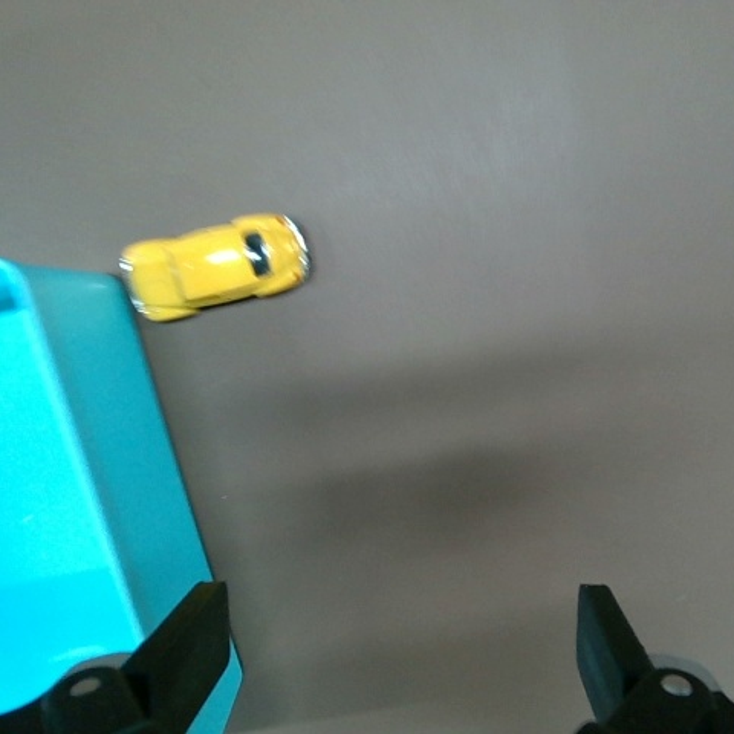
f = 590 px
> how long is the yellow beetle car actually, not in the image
10.8 centimetres.
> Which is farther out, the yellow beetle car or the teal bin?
The teal bin.
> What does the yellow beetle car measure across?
4.4 centimetres.
